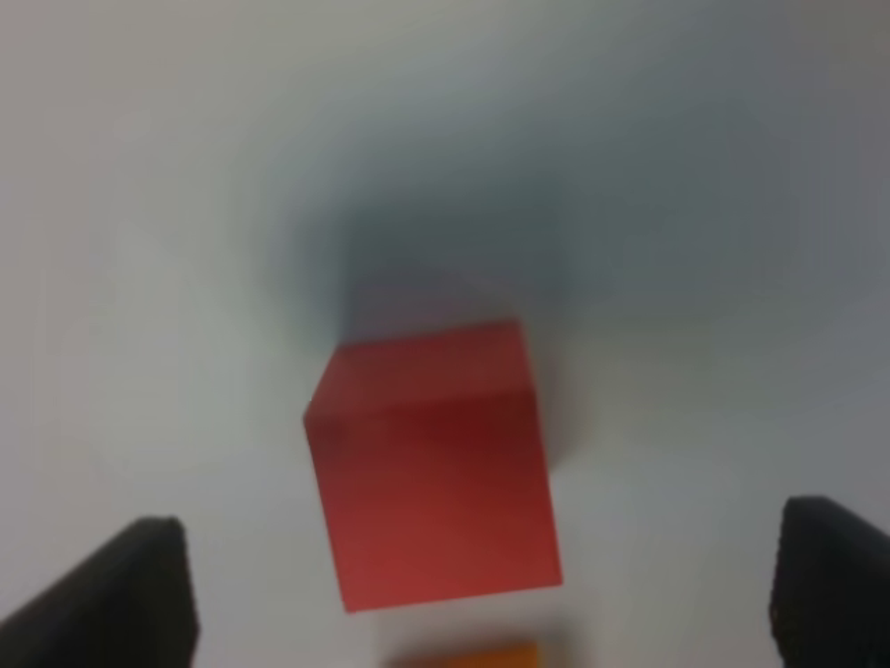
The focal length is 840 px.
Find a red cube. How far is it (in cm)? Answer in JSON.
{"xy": [433, 466], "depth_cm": 15.0}
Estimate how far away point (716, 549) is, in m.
0.208
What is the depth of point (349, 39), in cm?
17.7
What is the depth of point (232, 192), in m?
0.185
